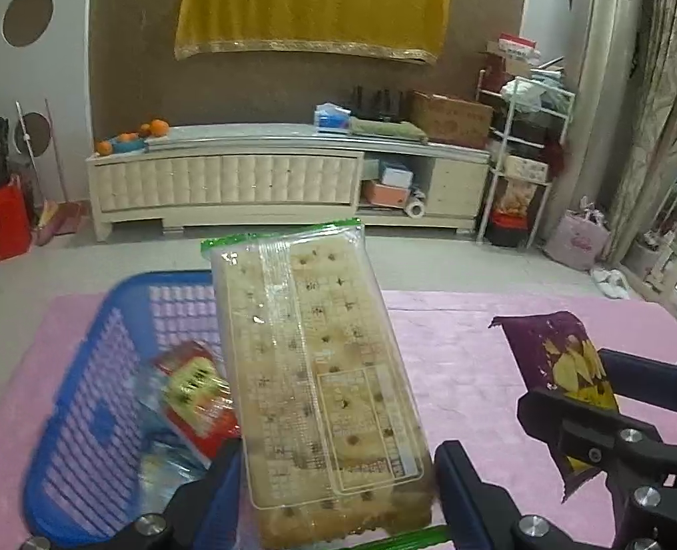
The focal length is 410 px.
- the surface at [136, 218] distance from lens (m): 1.498
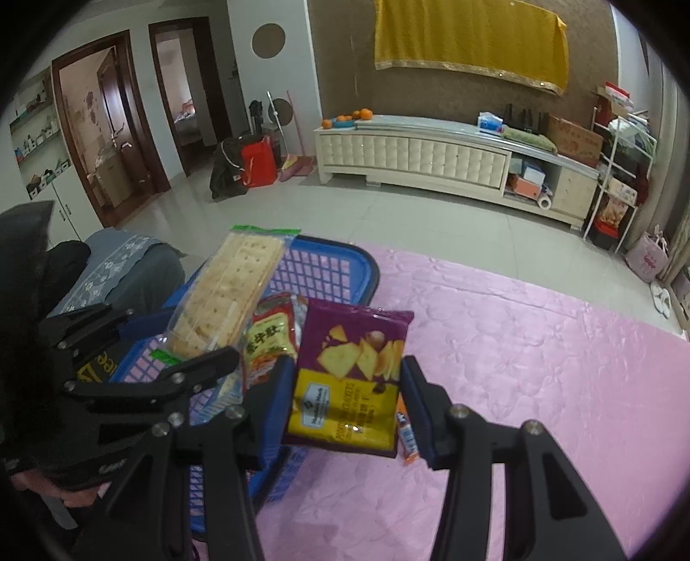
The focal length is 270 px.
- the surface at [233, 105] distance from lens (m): 2.242
